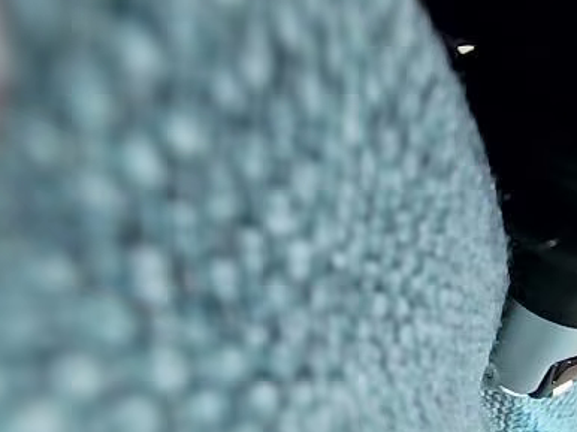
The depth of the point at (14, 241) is 3.6cm.
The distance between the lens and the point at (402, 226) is 5.4cm.
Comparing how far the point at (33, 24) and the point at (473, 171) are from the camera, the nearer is the point at (33, 24).
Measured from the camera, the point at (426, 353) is 5.8cm away.
